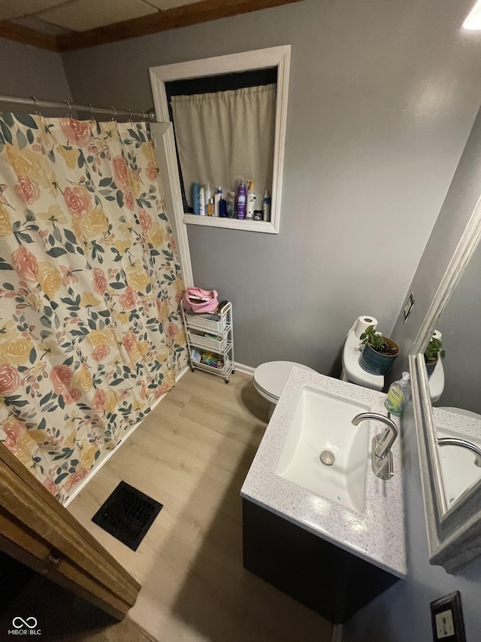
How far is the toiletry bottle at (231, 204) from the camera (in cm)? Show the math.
Endpoints: (230, 191), (231, 218)
Real span ≈ 17.4 cm
Span in pixels = √((231 - 230)² + (218 - 191)²) = 27 px
Focal length ≈ 260 px
Distance from the camera = focal length × real span / span in pixels = 260 × 17.4 / 27 = 167.6 cm
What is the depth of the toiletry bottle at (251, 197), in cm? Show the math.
Endpoints: (252, 180), (250, 219)
Real span ≈ 23.8 cm
Span in pixels = √((252 - 250)² + (219 - 180)²) = 39 px
Distance from the camera = focal length × real span / span in pixels = 260 × 23.8 / 39 = 158.7 cm
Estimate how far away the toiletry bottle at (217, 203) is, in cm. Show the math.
Endpoints: (219, 187), (215, 216)
Real span ≈ 19.0 cm
Span in pixels = √((219 - 215)² + (216 - 187)²) = 29 px
Distance from the camera = focal length × real span / span in pixels = 260 × 19.0 / 29 = 170.3 cm
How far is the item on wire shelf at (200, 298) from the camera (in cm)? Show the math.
Endpoints: (182, 300), (218, 300)
Real span ≈ 26.5 cm
Span in pixels = 218 - 182 = 36 px
Distance from the camera = focal length × real span / span in pixels = 260 × 26.5 / 36 = 191.4 cm
